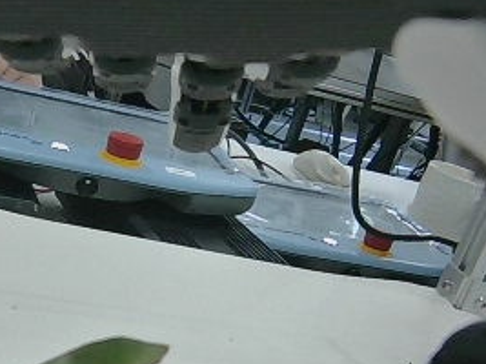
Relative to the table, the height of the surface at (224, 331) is 0.0cm.
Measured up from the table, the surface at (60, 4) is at 19.4cm.
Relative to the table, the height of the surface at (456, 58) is 20.0cm.
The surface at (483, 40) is 20.3cm above the table.
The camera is 20.7cm above the table.
